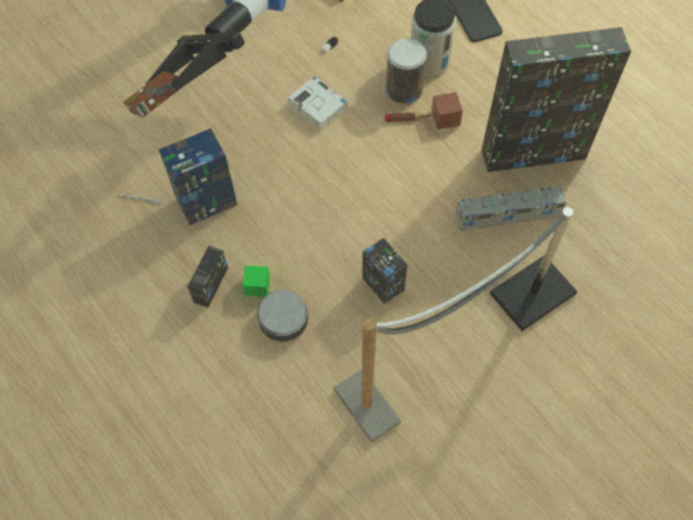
- How distant is the box at pixel [383, 271] from the cube at pixel [256, 281]? In m, please.
= 0.22
- What's the range from the camera to pixel [433, 428]? In m, please.
= 1.36
- I need to know if pixel [222, 121] is closer than 3 m to the camera. (Y/N)
= Y
- Could you estimate how far the cube at pixel [256, 281] is from the camera? In m, please.
= 1.44
- Work out how far the box at pixel [383, 271] is from the camera's viewpoint. In m, please.
= 1.38
- please estimate depth for pixel [595, 118]
In m, please.
= 1.48
- For this image, determine the depth of pixel [640, 372]. In m, please.
= 1.40
